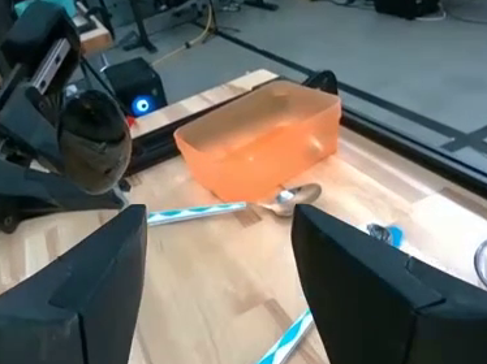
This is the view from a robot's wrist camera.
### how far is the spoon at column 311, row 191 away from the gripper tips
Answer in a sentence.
The spoon at column 311, row 191 is located 363 millimeters from the end effector's fingertips.

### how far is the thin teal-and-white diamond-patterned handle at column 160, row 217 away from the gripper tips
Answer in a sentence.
The thin teal-and-white diamond-patterned handle at column 160, row 217 is located 397 millimeters from the end effector's fingertips.

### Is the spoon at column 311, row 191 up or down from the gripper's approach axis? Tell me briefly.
Move down.

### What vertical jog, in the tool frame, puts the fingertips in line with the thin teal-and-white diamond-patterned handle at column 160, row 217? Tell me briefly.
Go 191 millimeters down.

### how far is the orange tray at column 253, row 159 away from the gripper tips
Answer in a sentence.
The orange tray at column 253, row 159 is located 367 millimeters from the end effector's fingertips.

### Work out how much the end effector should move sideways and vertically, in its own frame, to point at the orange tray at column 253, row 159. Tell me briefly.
The gripper should go 60 millimeters right and 116 millimeters down.

